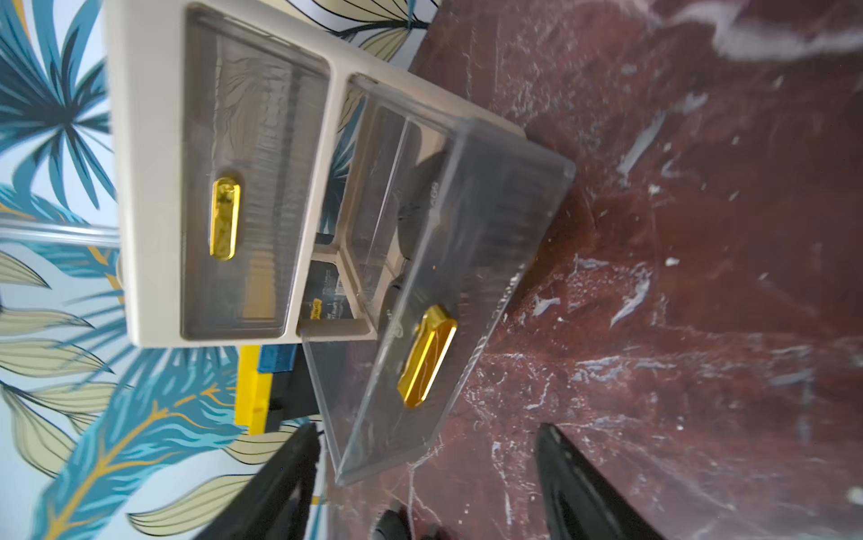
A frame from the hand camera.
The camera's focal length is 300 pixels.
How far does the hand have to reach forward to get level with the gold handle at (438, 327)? Counting only the direction the gripper points, the gold handle at (438, 327) is ahead of the jaw tips by 4.2 centimetres.
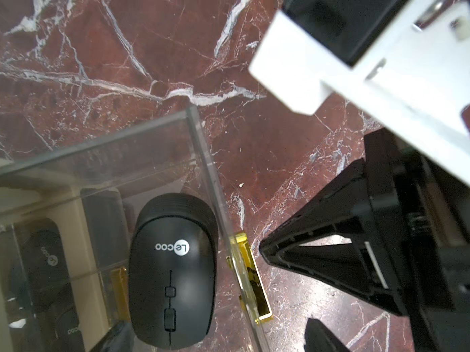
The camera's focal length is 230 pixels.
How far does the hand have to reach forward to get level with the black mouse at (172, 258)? Counting only the direction the gripper points, the black mouse at (172, 258) is ahead of the jaw tips by 4.6 centimetres.
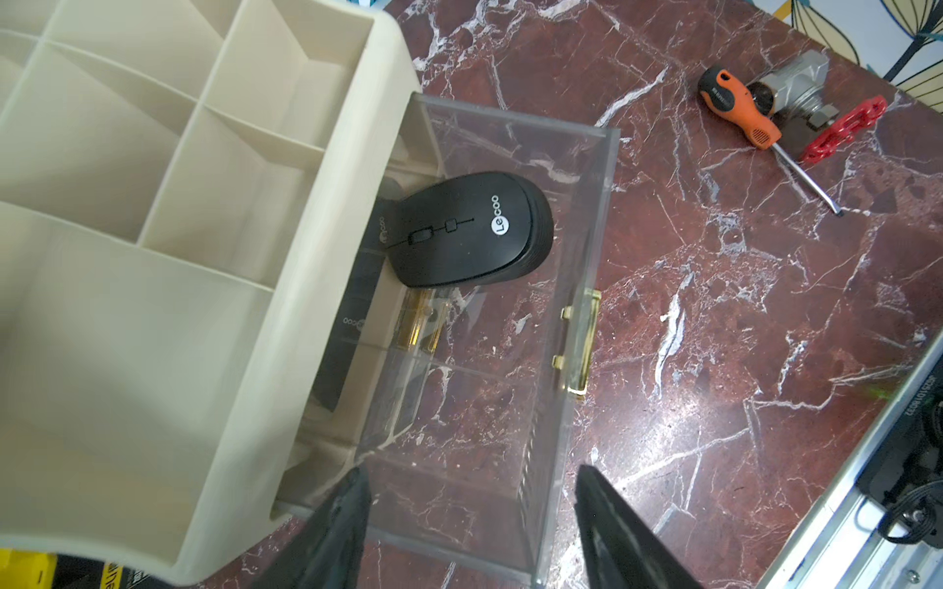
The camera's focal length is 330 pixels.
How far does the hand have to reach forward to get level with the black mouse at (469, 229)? Counting only the direction the gripper points, the black mouse at (469, 229) is ahead of the jaw tips by 11.6 centimetres.
